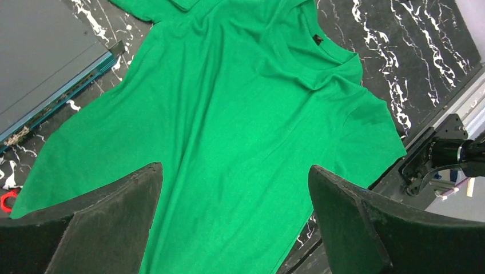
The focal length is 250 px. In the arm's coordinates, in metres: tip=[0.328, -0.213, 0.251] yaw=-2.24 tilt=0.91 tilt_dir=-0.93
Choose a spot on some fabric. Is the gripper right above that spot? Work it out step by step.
Fabric: pixel (239, 105)
Spot straight below the gripper: (188, 151)
Offset right in the image ≈ 0.081 m
Offset up in the image ≈ 0.070 m
Image right, in the arm's axes = (cos(yaw), sin(yaw)) = (cos(-2.24), sin(-2.24)) = (-0.620, -0.784)
Image up, in the arm's axes = (-sin(yaw), cos(yaw)) = (0.784, -0.620)
Move = offset right × image right + offset up × image up = 0.081 × (-0.620, -0.784) + 0.070 × (0.784, -0.620) = (0.005, -0.107) m
Goal = tip + move = (0.328, -0.213) + (0.005, -0.107) = (0.333, -0.320) m
Length of the move = √(0.005² + (-0.107)²) = 0.107 m
Lined up (within 0.02 m)? 0.107 ≥ 0.02, so no
